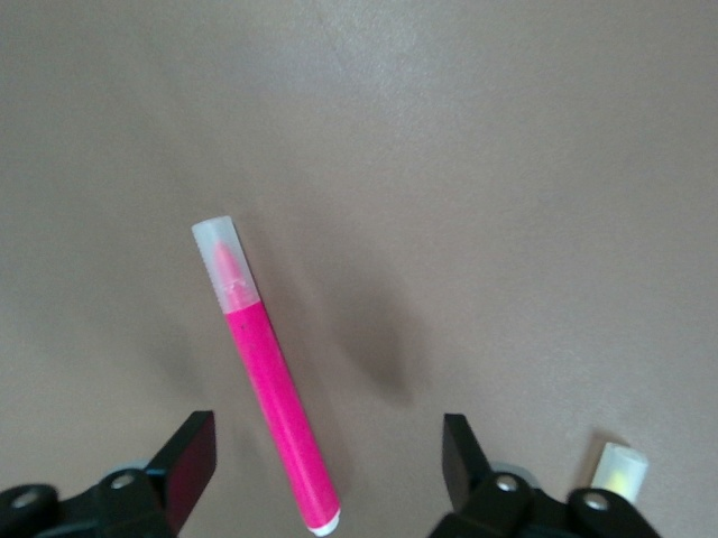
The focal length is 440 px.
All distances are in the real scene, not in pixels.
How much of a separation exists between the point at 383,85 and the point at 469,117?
0.115 ft

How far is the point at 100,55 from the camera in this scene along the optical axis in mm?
166

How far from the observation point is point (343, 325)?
0.174 metres

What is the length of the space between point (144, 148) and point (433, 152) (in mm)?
113

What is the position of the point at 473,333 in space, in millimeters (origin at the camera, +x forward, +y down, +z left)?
(173, 25, -45)

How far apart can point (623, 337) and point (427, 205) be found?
3.70 inches

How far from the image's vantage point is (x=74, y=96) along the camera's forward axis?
16.8 centimetres

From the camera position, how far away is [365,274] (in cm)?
17.2

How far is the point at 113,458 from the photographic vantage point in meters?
0.183

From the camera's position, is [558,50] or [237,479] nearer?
[558,50]

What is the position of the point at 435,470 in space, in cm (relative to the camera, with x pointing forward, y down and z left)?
(17.9, 8.3, -3.1)

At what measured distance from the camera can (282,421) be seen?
0.553 ft

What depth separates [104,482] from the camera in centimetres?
10.7

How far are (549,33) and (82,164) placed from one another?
0.187 meters

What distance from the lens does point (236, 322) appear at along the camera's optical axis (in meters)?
0.164

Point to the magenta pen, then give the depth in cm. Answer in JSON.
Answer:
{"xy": [267, 376], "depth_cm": 16.6}

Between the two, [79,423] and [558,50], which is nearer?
[558,50]
